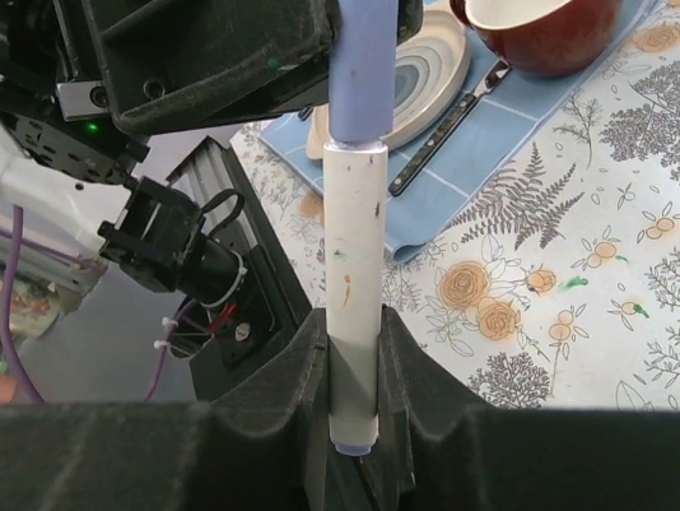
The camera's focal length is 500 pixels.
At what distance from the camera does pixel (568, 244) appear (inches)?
approx. 12.9 inches
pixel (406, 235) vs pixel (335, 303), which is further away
pixel (406, 235)
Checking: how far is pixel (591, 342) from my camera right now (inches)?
approx. 11.4 inches
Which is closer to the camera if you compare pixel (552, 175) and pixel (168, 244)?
pixel (552, 175)
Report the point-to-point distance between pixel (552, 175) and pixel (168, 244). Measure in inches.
approx. 12.6 inches
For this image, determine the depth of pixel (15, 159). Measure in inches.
approx. 15.3 inches
